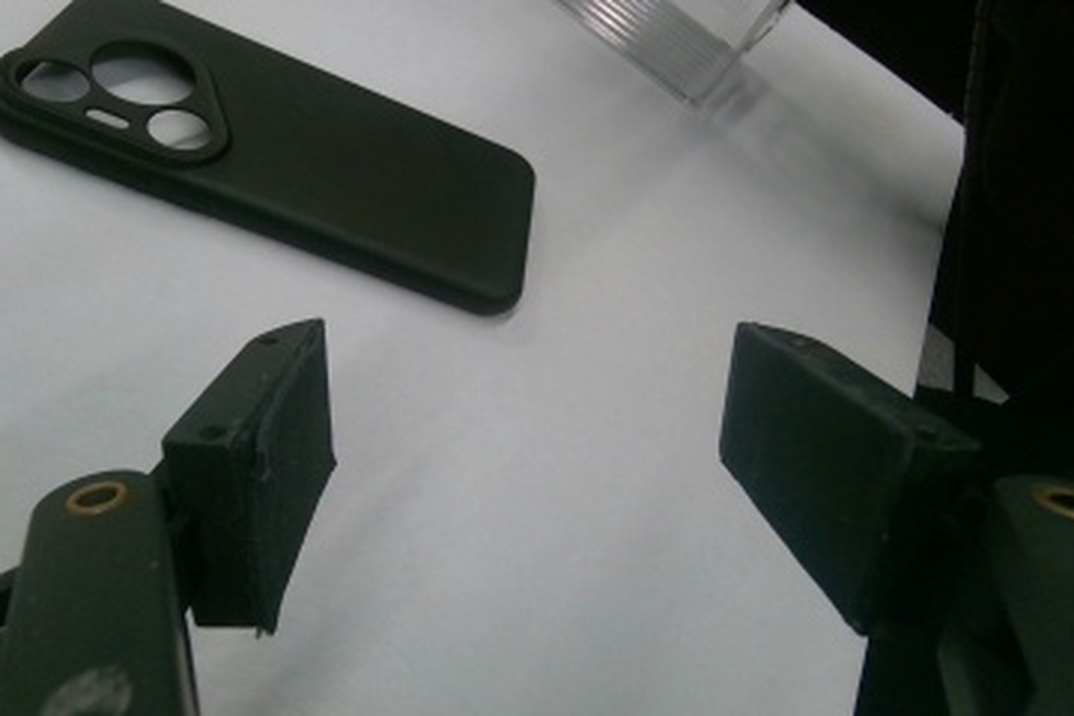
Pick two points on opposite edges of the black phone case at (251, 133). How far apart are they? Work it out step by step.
Physical size ~ 16.0 cm
Edges: (20, 48), (526, 236)
Size in the image = sqrt((526 - 20)**2 + (236 - 48)**2) = 540 px
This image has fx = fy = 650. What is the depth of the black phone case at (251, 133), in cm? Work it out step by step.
Depth = focal length * physical size / size in the image = 650 * 16.0 / 540 = 19.3 cm
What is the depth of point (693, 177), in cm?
29.9
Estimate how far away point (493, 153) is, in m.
0.240
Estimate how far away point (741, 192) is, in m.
0.308
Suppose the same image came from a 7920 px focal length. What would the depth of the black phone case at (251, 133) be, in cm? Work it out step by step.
Depth = focal length * physical size / size in the image = 7920 * 16.0 / 540 = 234.7 cm
